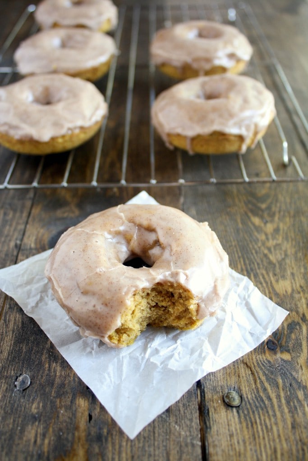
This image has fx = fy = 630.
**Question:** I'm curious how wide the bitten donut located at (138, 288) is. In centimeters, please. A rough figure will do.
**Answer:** That'd be about 8 cm.

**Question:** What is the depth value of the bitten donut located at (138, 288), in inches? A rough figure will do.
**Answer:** It's roughly 11 in from the lens.

